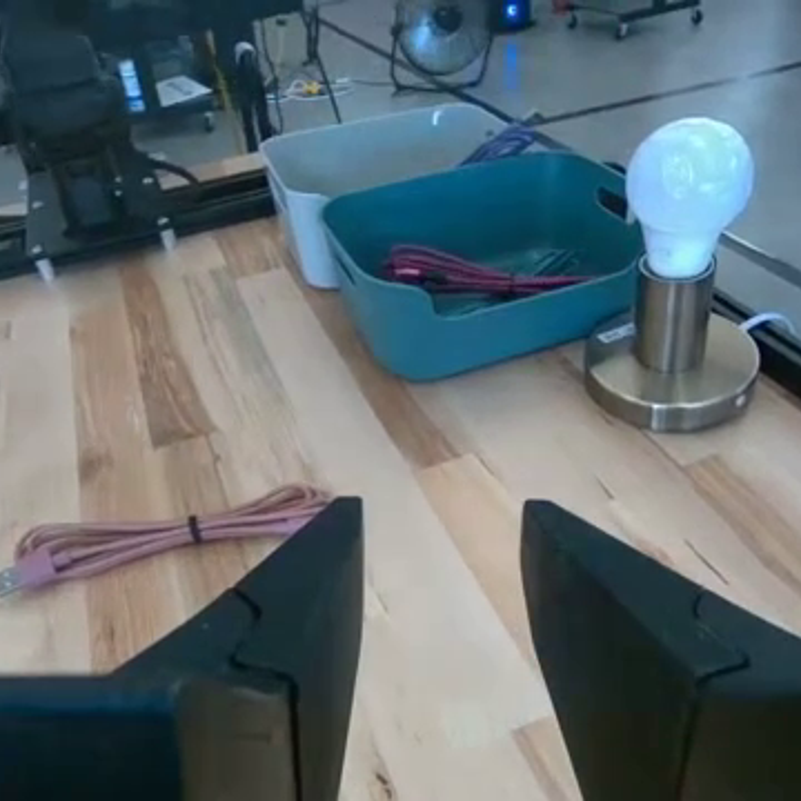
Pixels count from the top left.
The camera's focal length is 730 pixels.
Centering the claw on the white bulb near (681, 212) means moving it 5.3 inches right and 0.8 inches up.
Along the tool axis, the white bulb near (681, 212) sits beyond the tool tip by 10.3 inches.
